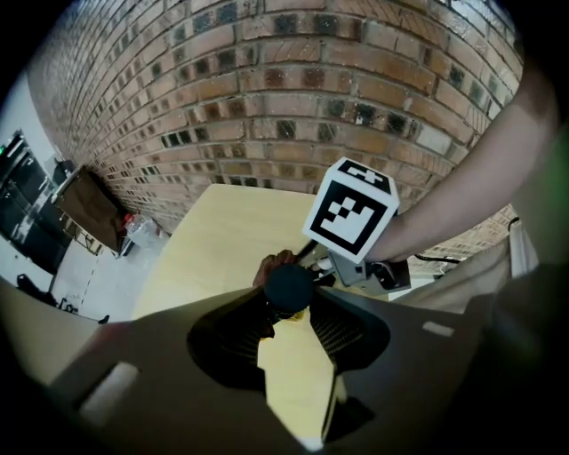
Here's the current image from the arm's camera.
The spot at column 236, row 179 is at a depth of 455 mm.
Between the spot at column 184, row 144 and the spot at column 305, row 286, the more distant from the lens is the spot at column 184, row 144.
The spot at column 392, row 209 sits 87 mm from the camera.
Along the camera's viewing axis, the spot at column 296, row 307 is 76 mm out.
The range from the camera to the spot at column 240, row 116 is 278 mm.
